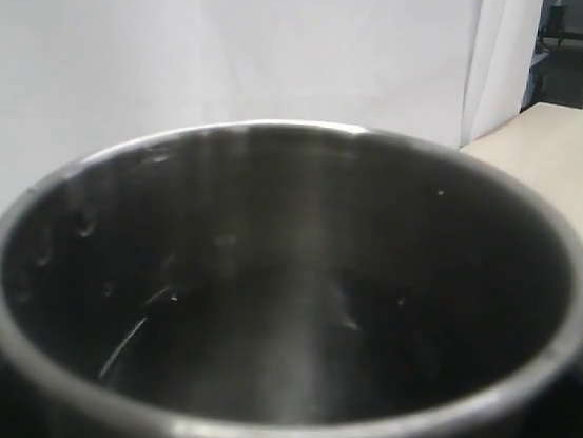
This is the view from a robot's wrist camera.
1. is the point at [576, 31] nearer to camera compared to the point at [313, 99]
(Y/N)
N
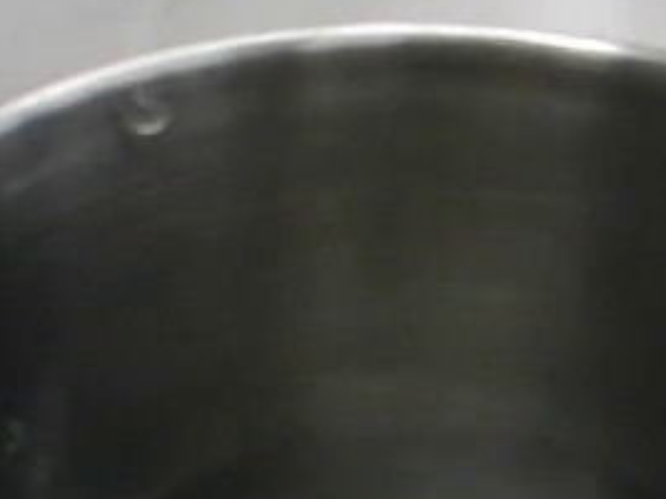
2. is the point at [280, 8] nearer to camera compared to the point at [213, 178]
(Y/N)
N
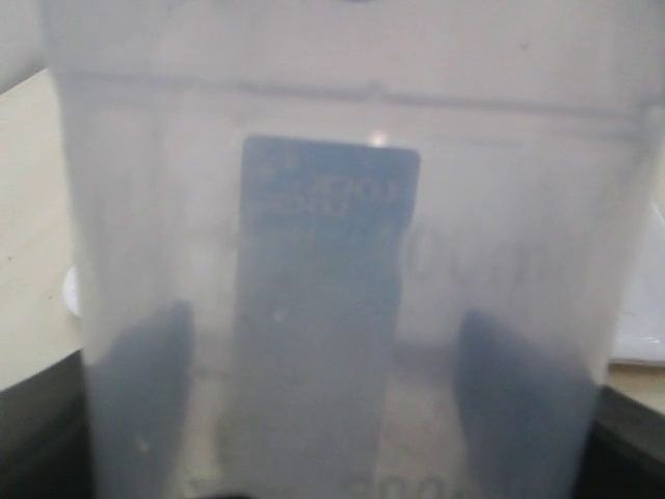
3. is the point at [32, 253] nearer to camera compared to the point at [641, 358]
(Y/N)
N
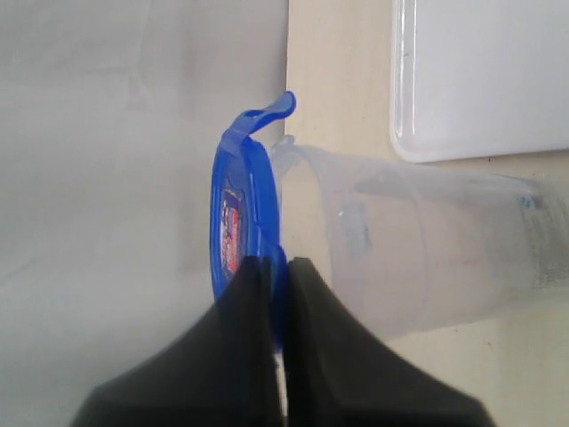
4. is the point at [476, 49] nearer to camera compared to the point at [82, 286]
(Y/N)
Y
